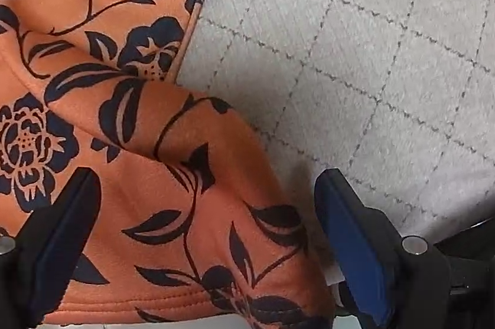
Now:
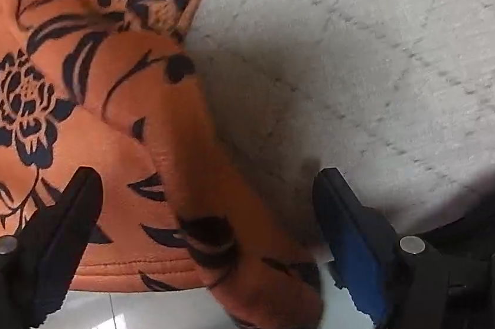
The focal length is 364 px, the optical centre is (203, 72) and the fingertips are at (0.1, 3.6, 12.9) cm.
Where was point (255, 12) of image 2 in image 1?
[234, 68]
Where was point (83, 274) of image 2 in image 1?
[81, 309]
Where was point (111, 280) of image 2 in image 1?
[109, 315]
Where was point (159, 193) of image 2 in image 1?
[153, 237]
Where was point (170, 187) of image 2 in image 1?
[164, 230]
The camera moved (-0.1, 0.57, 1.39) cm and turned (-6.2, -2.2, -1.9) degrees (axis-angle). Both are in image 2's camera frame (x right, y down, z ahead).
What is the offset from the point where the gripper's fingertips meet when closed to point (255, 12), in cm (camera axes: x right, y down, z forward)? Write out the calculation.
Same point in image 1: (234, 68)
Lens distortion: small
Corrected for the turn = (234, 68) rotated by (6.2, 2.2, 1.9) degrees = (249, 30)
Disparity in y = 30 − 12 = 18 px
Pixels from centre = 30 − 72 = -42 px
Depth = (focal length × move down − pixels from centre × move ahead) ÷ disparity = (364 × 0.57 − (-42) × 1.39) ÷ 18 = (207.48 − (-58.38)) ÷ 18 = 265.86 ÷ 18 = 14.8 cm
Right of the camera = (x − centre x) × depth ÷ focal length = (255 − 203) × 14.8 ÷ 364 = 2.1 cm
Down from the camera = (y − centre y) × depth ÷ focal length = (12 − 72) × 14.8 ÷ 364 = -2.4 cm
Offset = (right, down, depth) − fingertips = (2.1, -2.4, 14.8) − (0.1, 3.6, 12.9) = (2.0, -6.0, 1.9) cm
Would the fingertips close on that exact spot? no
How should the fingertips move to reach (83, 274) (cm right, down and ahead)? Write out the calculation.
Same point in image 1: (81, 309)
Lens distortion: too large to triangulate
Depth ≈ 14.8 cm
Right of the camera ≈ -5.8 cm
Down from the camera ≈ 9.7 cm
Offset = (right, down, depth) − fingertips = (-5.8, 9.7, 14.8) − (0.1, 3.6, 12.9) = (-5.9, 6.1, 1.9) cm
Would the fingertips close on that exact spot? no
